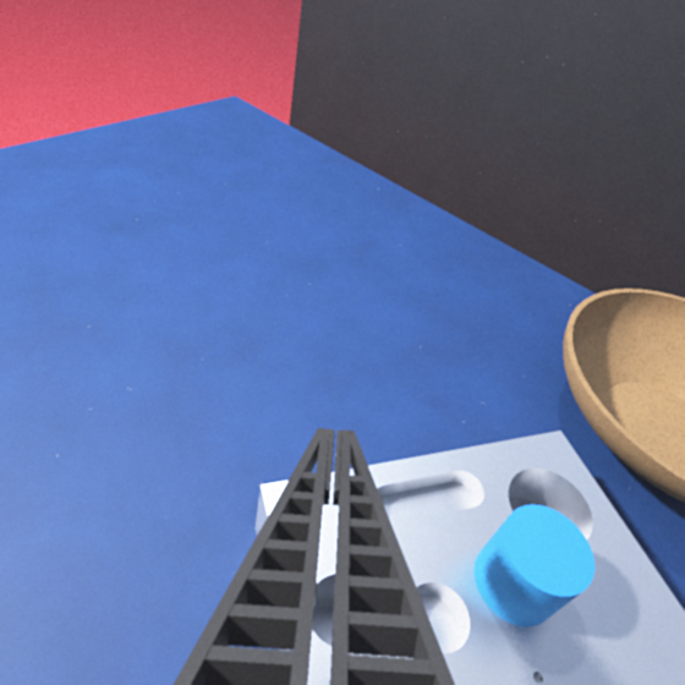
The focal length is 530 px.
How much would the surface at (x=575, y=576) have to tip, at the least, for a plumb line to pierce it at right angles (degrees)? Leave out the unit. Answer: 0
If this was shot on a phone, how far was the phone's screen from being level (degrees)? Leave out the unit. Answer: 46
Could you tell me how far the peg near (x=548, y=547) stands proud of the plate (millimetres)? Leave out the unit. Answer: 38
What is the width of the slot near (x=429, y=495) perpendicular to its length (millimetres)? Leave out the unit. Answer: 23
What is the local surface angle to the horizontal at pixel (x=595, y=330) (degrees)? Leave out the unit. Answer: 49
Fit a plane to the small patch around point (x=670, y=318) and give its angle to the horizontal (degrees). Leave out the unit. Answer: 60
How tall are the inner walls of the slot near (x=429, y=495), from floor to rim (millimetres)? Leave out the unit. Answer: 12
